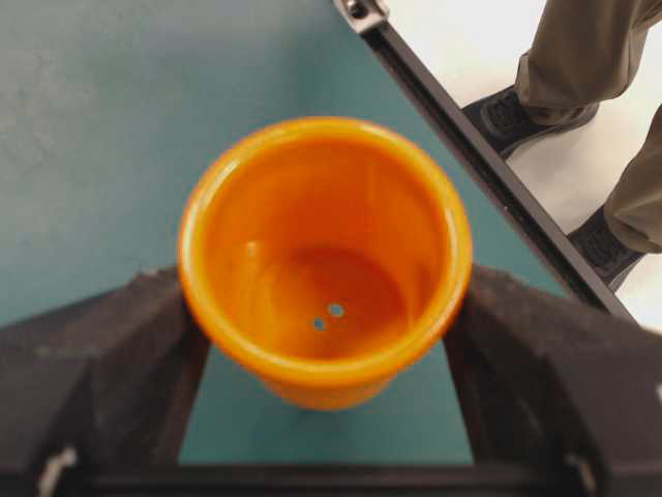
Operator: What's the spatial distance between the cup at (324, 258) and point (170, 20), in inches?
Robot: 5.9 in
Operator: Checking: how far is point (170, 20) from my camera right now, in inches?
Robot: 10.5 in
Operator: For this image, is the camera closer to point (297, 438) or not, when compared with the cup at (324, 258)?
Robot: no
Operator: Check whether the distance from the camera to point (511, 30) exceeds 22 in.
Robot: yes
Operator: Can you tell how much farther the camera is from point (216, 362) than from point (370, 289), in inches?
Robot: 1.7 in
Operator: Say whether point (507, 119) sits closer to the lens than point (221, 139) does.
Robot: no
